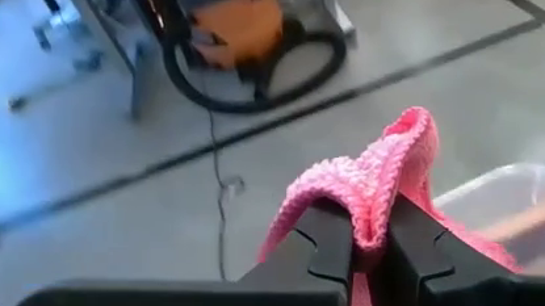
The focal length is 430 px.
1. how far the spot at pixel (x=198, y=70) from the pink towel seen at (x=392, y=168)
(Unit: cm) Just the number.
240
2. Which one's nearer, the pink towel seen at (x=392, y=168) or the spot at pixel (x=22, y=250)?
pink towel seen at (x=392, y=168)
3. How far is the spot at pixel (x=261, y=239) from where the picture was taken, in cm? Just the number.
153
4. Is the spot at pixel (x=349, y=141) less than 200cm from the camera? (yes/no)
yes
